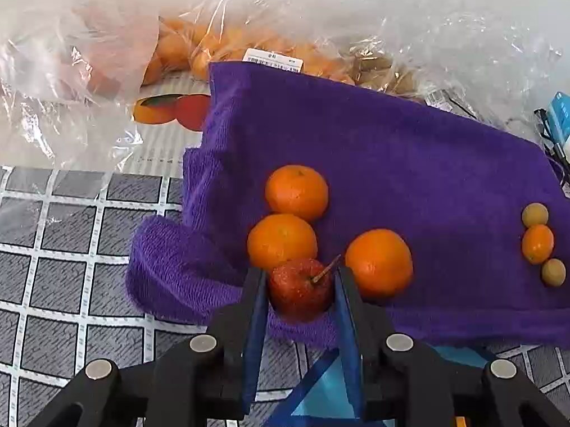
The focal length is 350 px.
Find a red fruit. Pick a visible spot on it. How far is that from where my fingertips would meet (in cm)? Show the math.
Where the fingertips would meet: at (298, 279), depth ≈ 13.1 cm
Red fruit: at (299, 300), depth ≈ 10.7 cm
Ahead = object depth − fingertip depth = 10.7 − 13.1 = -2.4 cm
Right of the fingertips ≈ 0.1 cm
Down from the fingertips ≈ 0.1 cm
Total distance = √(ahead² + right² + down²) = √((-2.4)² + 0.1² + 0.1²) = 2.4 cm
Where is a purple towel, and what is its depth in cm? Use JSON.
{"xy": [452, 183], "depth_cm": 29.4}
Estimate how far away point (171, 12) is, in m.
0.315
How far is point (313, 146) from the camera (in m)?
0.283
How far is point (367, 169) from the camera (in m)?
0.279
